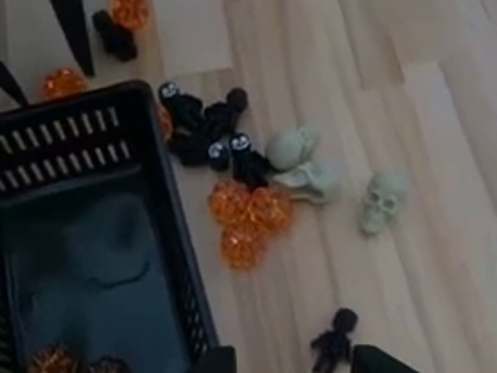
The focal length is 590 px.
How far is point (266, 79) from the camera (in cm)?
34.5
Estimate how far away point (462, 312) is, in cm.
29.4
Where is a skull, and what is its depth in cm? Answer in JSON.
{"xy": [383, 203], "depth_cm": 30.3}
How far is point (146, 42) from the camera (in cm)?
35.7
